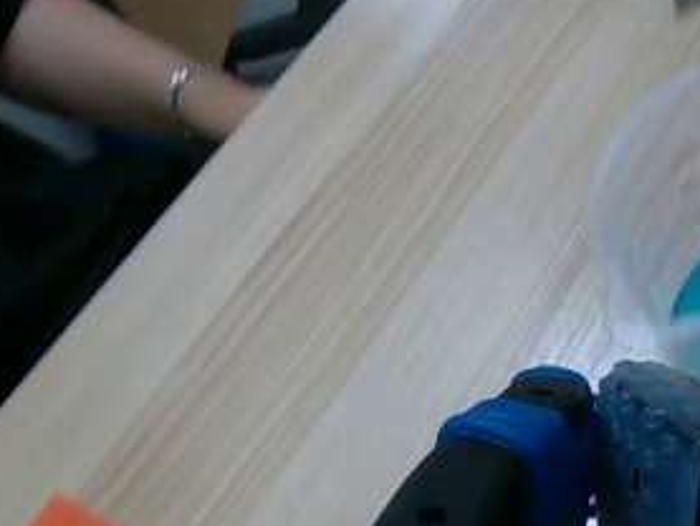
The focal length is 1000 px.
Seen from the camera, the spot at pixel column 365, row 481 lies at a depth of 0.314 metres.
The direct distance between the spot at pixel column 415, row 345 and the spot at pixel column 365, row 481 works out to 0.053 metres.
The spot at pixel column 162, row 269 lies at roughly 0.442 metres from the camera.
The distance between the lens and the spot at pixel column 415, row 345 is 0.343 metres.
Relative to the camera, the spot at pixel column 638, row 400 sits at a depth of 0.111 metres.
Behind the spot at pixel column 620, row 190, at a greater camera distance, sits the spot at pixel column 585, row 292, by 0.086 metres.
Straight-line distance, the spot at pixel column 162, row 269 to the spot at pixel column 137, row 362: 0.050 metres.
In camera coordinates, the spot at pixel column 137, row 362 has a depth of 0.407 metres.
